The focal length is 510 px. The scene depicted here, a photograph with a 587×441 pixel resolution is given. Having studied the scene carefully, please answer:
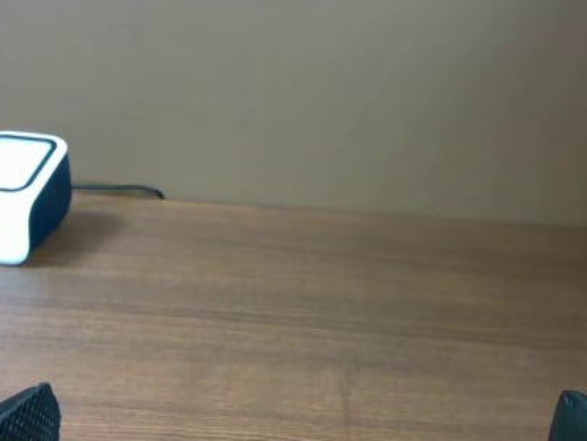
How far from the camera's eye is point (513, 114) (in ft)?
1.960

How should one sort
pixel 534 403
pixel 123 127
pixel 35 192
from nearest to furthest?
pixel 534 403, pixel 35 192, pixel 123 127

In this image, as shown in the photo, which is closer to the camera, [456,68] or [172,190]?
[456,68]

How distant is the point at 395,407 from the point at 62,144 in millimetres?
400

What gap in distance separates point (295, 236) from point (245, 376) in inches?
9.16

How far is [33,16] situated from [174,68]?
0.495ft

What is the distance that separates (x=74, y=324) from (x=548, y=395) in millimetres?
365

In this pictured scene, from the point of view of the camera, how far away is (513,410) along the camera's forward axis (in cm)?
35.7

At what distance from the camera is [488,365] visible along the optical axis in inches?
15.76

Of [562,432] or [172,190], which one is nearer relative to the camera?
[562,432]

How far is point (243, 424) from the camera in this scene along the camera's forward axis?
1.070ft

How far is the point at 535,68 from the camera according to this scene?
0.575 metres

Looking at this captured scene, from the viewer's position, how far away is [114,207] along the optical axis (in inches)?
23.48

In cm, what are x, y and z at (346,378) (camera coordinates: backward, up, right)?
(-37.3, -11.5, 3.9)

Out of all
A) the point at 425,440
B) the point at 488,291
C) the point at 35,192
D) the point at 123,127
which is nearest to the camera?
the point at 425,440

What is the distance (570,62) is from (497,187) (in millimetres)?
163

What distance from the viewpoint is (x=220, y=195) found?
0.634m

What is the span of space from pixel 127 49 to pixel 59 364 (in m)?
0.347

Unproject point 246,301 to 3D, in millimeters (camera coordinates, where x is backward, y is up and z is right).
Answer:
(-451, -71, -40)

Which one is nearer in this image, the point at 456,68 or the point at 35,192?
the point at 35,192

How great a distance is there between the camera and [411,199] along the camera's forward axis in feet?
2.108

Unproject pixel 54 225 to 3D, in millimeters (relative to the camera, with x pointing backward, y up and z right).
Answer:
(-521, -5, -241)

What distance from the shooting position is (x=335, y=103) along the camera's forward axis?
58.8 cm
